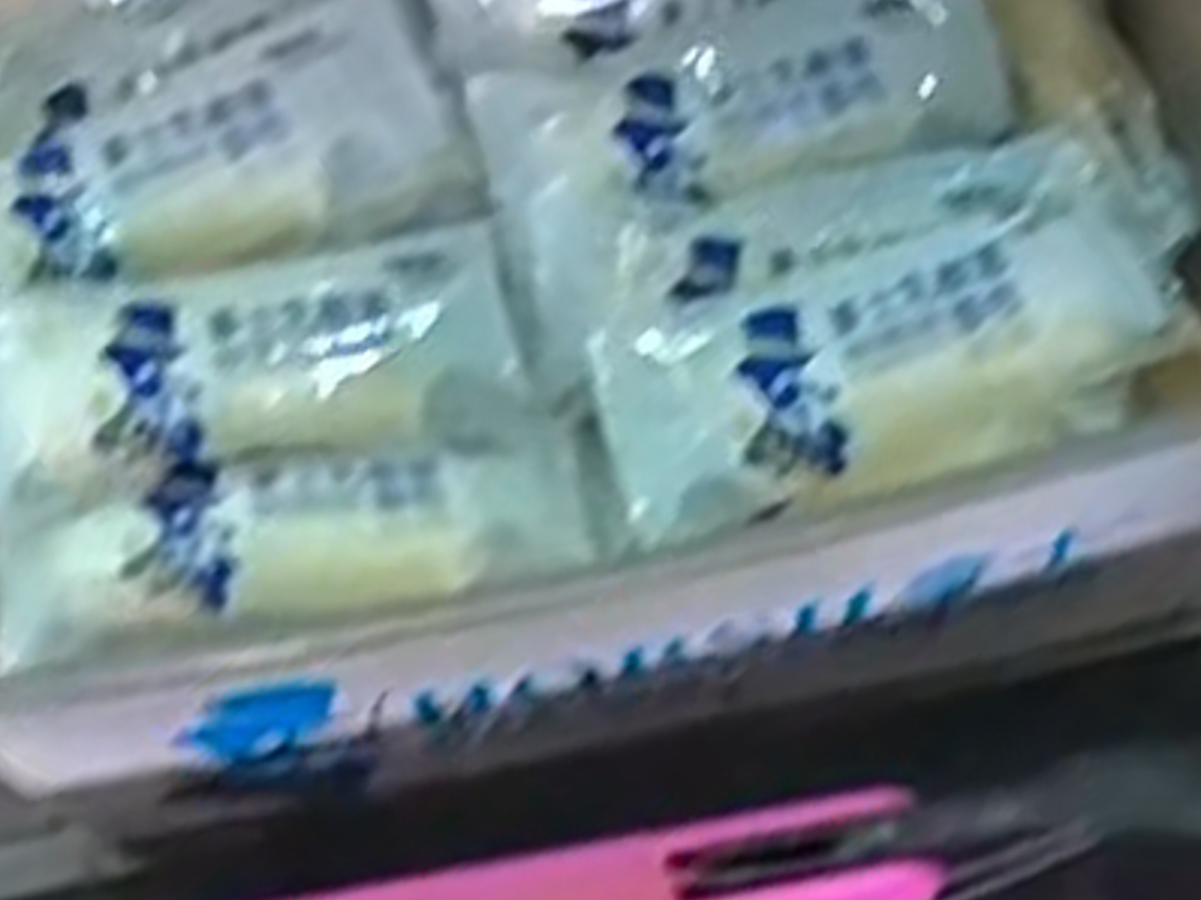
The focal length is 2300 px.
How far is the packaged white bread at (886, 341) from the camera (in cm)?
50.1
